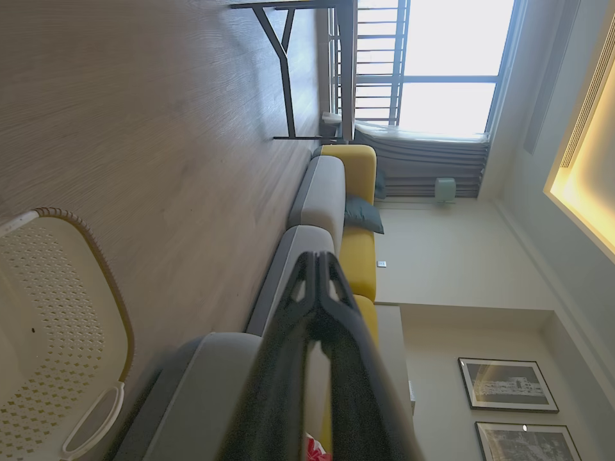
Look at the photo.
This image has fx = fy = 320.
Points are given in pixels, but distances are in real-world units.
The straight-line distance between pixel (469, 121) and pixel (15, 411) is 410 cm.
The distance from the camera to pixel (15, 411) comes out to 44 cm.
From pixel (168, 77) to pixel (79, 250) it is 58 cm.
